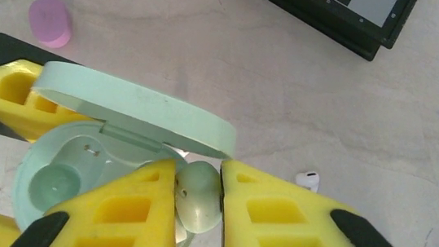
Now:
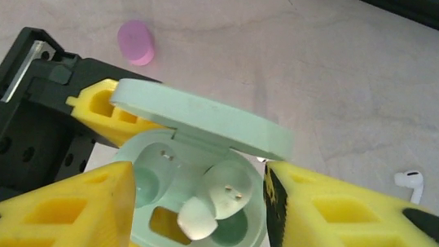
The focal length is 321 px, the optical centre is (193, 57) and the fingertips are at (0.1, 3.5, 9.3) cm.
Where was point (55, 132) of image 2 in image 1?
out of view
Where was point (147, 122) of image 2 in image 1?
[69, 112]
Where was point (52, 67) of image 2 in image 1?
out of view
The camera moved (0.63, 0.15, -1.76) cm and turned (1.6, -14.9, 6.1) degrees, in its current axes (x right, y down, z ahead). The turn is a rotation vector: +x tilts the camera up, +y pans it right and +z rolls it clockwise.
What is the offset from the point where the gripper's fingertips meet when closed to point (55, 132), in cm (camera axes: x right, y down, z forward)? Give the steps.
In image 1: out of view, so can't triangulate
Depth: about 15.2 cm
Right of the camera = (x - centre x) * depth / focal length = (55 - 193) * 15.2 / 321 = -6.5 cm
Down from the camera = (y - centre y) * depth / focal length = (132 - 57) * 15.2 / 321 = 3.6 cm
From the fingertips = (right, down, depth) - fingertips = (-6.5, 3.6, 15.2) - (0.1, 3.5, 9.3) = (-6.6, 0.1, 5.9) cm
Between the fingers? no
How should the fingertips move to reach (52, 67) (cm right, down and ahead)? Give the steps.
In image 1: out of view, so can't triangulate
Depth: about 13.3 cm
Right of the camera = (x - centre x) * depth / focal length = (52 - 193) * 13.3 / 321 = -5.8 cm
Down from the camera = (y - centre y) * depth / focal length = (67 - 57) * 13.3 / 321 = 0.4 cm
From the fingertips = (right, down, depth) - fingertips = (-5.8, 0.4, 13.3) - (0.1, 3.5, 9.3) = (-5.9, -3.1, 4.0) cm
Between the fingers? no
